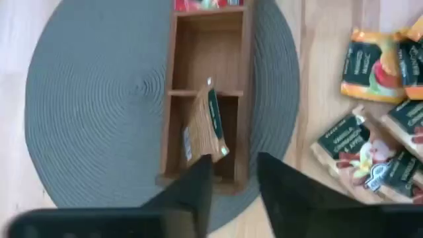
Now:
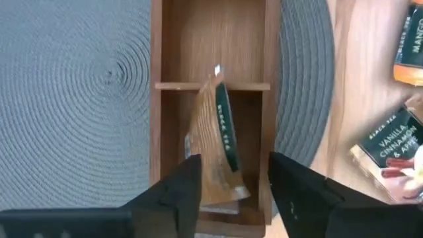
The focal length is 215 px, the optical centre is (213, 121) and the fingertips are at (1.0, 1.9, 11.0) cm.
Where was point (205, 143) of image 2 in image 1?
[200, 131]
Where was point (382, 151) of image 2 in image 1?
[335, 147]
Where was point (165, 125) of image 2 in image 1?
[172, 122]
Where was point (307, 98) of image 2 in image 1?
[280, 107]
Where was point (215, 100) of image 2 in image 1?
[208, 102]
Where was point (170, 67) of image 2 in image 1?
[179, 79]
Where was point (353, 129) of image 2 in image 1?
[315, 130]
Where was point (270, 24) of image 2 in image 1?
[245, 47]
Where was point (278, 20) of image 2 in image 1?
[253, 47]
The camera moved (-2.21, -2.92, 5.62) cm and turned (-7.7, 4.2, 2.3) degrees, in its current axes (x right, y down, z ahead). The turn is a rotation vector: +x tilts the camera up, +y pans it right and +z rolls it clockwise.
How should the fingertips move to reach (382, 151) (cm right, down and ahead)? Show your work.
Match in image 1: (335, 147)
Lens distortion: small
Without the rotation = (335, 147) rotated by (7.7, -4.2, -2.3) degrees = (315, 113)
Parallax in x = 315 - 382 = -67 px
Pixels from centre = 315 - 213 = 102 px
Depth = (focal length * move right - pixels from centre * move ahead) / parallax = (215 * (-2.21) - 102 * 5.62) / (-67) = (-475.15 - 573.24) / (-67) = -1048.39 / (-67) = 15.6 cm
Right of the camera ~ 12.4 cm
Down from the camera ~ 2.2 cm
From the fingertips = (right, down, depth) - fingertips = (12.4, 2.2, 15.6) - (1.0, 1.9, 11.0) = (11.4, 0.3, 4.6) cm
Between the fingers? no
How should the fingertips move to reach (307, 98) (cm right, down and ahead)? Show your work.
Match in image 1: (280, 107)
Lens distortion: small
Without the rotation = (280, 107) rotated by (7.7, -4.2, -2.3) degrees = (263, 76)
Parallax in x = 263 - 307 = -44 px
Pixels from centre = 263 - 213 = 50 px
Depth = (focal length * move right - pixels from centre * move ahead) / parallax = (215 * (-2.21) - 50 * 5.62) / (-44) = (-475.15 - 281) / (-44) = -756.15 / (-44) = 17.2 cm
Right of the camera = (x - centre x) * depth / focal length = (307 - 213) * 17.2 / 215 = 7.5 cm
Down from the camera = (y - centre y) * depth / focal length = (98 - 121) * 17.2 / 215 = -1.8 cm
From the fingertips = (right, down, depth) - fingertips = (7.5, -1.8, 17.2) - (1.0, 1.9, 11.0) = (6.5, -3.7, 6.2) cm
Between the fingers? no
